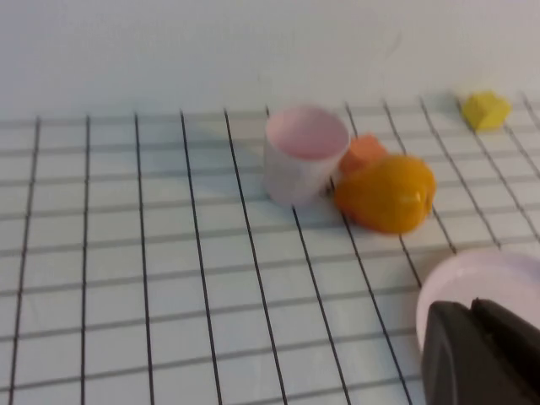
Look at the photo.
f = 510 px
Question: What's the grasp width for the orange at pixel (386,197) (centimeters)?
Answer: 8.4 cm.

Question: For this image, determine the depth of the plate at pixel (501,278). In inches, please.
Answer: 18.1 in.

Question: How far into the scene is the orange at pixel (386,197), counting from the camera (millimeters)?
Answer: 437 mm.

